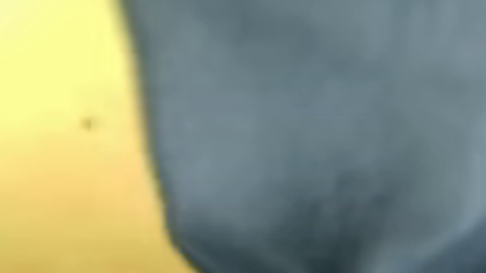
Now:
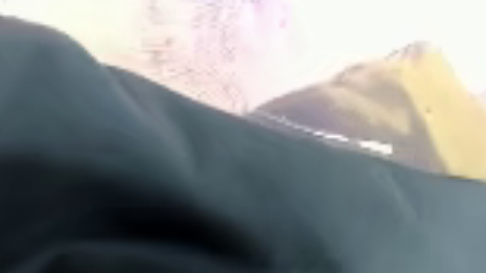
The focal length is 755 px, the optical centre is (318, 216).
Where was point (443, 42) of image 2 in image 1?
out of view
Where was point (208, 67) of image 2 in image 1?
out of view
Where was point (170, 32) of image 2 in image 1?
out of view
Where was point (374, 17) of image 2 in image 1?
out of view
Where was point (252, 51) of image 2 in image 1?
out of view
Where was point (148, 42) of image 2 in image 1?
out of view
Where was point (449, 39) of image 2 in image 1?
out of view
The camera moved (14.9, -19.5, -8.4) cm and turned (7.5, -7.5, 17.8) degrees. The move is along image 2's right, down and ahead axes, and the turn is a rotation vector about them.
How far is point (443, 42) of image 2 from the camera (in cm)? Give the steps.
Match in image 1: out of view, so can't triangulate
Depth ≈ 25.7 cm
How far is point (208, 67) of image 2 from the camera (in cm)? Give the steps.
Match in image 1: out of view, so can't triangulate
Depth ≈ 19.5 cm
